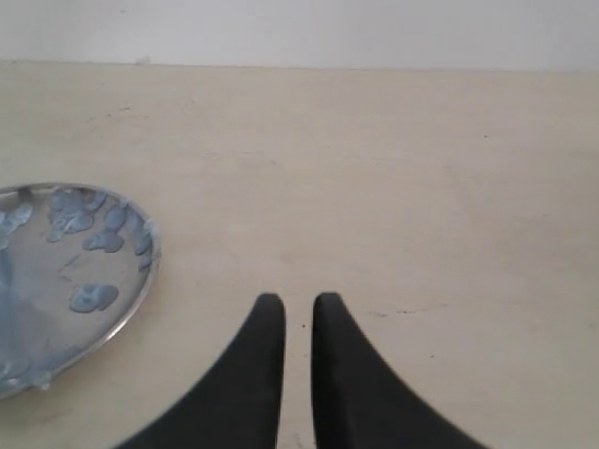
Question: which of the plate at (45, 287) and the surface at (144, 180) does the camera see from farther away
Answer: The surface at (144, 180).

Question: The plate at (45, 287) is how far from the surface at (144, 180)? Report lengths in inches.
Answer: ~5.1 inches.

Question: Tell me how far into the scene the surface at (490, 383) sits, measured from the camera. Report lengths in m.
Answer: ~0.313 metres.

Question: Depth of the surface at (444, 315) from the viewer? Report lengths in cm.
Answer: ~35.0 centimetres.

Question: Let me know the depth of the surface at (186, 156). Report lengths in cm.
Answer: ~49.7 centimetres.

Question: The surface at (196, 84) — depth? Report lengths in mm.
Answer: ~611 millimetres.

